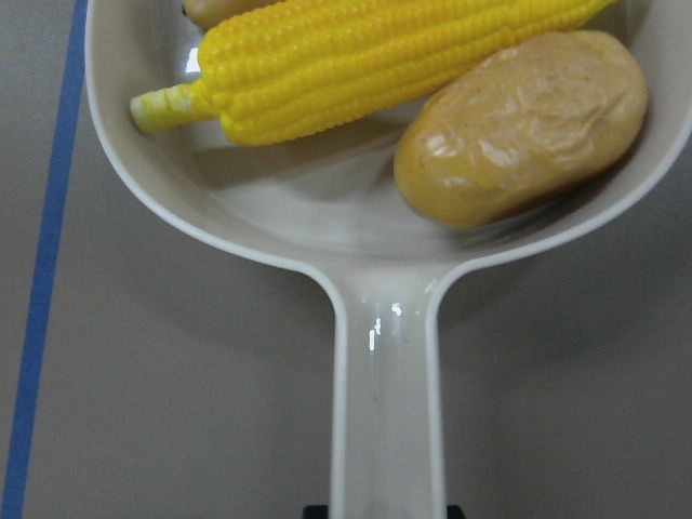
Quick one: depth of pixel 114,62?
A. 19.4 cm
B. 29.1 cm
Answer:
A. 19.4 cm
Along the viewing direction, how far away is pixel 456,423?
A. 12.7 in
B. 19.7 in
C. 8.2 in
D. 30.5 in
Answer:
C. 8.2 in
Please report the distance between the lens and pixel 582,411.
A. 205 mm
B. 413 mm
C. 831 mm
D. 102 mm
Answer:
A. 205 mm
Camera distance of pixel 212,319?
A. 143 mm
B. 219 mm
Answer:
B. 219 mm
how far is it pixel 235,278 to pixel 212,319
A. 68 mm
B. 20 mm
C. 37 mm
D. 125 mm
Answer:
B. 20 mm
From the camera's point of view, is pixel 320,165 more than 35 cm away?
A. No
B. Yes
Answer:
A. No
